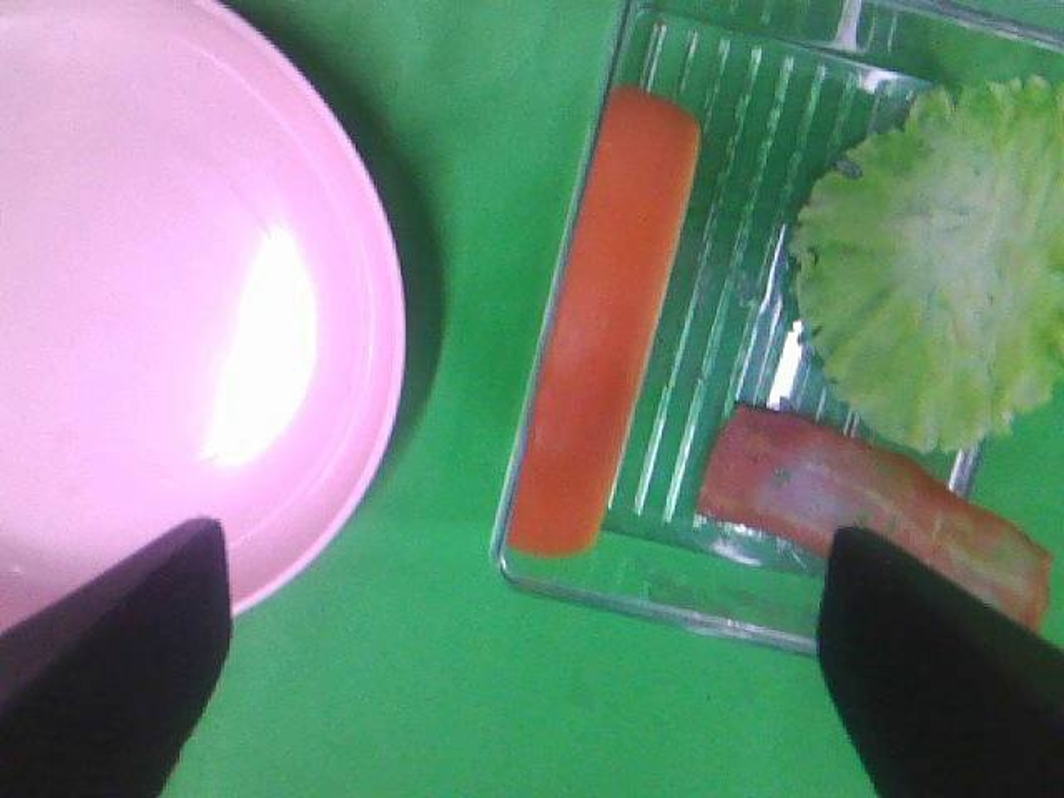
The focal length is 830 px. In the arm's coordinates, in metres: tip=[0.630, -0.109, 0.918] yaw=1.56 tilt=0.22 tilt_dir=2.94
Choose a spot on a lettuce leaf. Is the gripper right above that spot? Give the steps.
Lettuce leaf: at (928, 286)
Where the gripper would land: (519, 496)
Error right in the picture ~ 0.140 m
Error up in the picture ~ 0.037 m
Picture right, in the arm's axes = (cos(yaw), sin(yaw)) = (cos(1.56), sin(1.56)) = (0.011, 1.000)
Picture up, in the arm's axes = (-sin(yaw), cos(yaw)) = (-1.000, 0.011)
Move = error right * picture right + error up * picture up = 0.140 * (0.011, 1.000) + 0.037 * (-1.000, 0.011) = (-0.035, 0.140) m
Goal = tip + move = (0.630, -0.109) + (-0.035, 0.140) = (0.595, 0.031) m
Length of the move = sqrt((-0.035)**2 + 0.140**2) = 0.144 m
Lined up (within 0.02 m)? 0.144 >= 0.02, so no
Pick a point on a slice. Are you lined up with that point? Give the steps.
Slice: at (625, 236)
Where the gripper would land: (519, 496)
Error right in the picture ~ 0.018 m
Error up in the picture ~ 0.050 m
Picture right, in the arm's axes = (cos(yaw), sin(yaw)) = (cos(1.56), sin(1.56)) = (0.011, 1.000)
Picture up, in the arm's axes = (-sin(yaw), cos(yaw)) = (-1.000, 0.011)
Move = error right * picture right + error up * picture up = 0.018 * (0.011, 1.000) + 0.050 * (-1.000, 0.011) = (-0.050, 0.019) m
Goal = tip + move = (0.630, -0.109) + (-0.050, 0.019) = (0.580, -0.090) m
Length of the move = sqrt((-0.050)**2 + 0.019**2) = 0.053 m
Lined up (within 0.02 m)? 0.053 >= 0.02, so no
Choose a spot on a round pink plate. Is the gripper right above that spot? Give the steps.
Round pink plate: at (201, 291)
Where the gripper would land: (519, 496)
Error right in the picture ~ -0.093 m
Error up in the picture ~ 0.033 m
Picture right, in the arm's axes = (cos(yaw), sin(yaw)) = (cos(1.56), sin(1.56)) = (0.011, 1.000)
Picture up, in the arm's axes = (-sin(yaw), cos(yaw)) = (-1.000, 0.011)
Move = error right * picture right + error up * picture up = -0.093 * (0.011, 1.000) + 0.033 * (-1.000, 0.011) = (-0.034, -0.093) m
Goal = tip + move = (0.630, -0.109) + (-0.034, -0.093) = (0.596, -0.202) m
Length of the move = sqrt((-0.034)**2 + (-0.093)**2) = 0.099 m
Lined up (within 0.02 m)? 0.099 >= 0.02, so no
